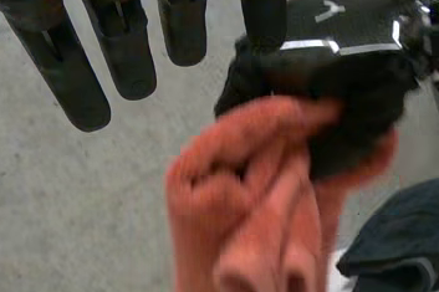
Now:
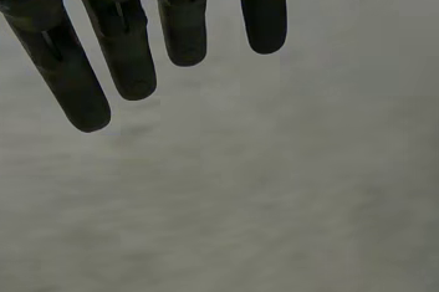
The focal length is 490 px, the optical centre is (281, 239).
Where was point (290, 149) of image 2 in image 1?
[182, 79]
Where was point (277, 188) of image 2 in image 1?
[165, 117]
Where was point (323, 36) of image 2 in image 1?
out of view
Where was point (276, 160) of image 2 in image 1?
[166, 89]
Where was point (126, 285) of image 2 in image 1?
out of view
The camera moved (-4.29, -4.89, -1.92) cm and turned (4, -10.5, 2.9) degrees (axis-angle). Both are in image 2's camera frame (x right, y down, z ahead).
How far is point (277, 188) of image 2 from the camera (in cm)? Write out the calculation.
Same point in image 1: (165, 117)
Lens distortion: small
Without the rotation = (165, 117) rotated by (-4, 10.5, -2.9) degrees = (253, 159)
Parallax in y = 159 - 188 = -29 px
Pixels from centre = 159 - 239 = -80 px
Depth = (focal length * move down - pixels from centre * move ahead) / parallax = (490 * (-4.89) - (-80) * (-1.92)) / (-29) = (-2396.1 - 153.6) / (-29) = -2549.7 / (-29) = 87.9 cm
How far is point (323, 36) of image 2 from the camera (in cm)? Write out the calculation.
Same point in image 1: out of view, so can't triangulate
Estimated depth ≈ 108.5 cm
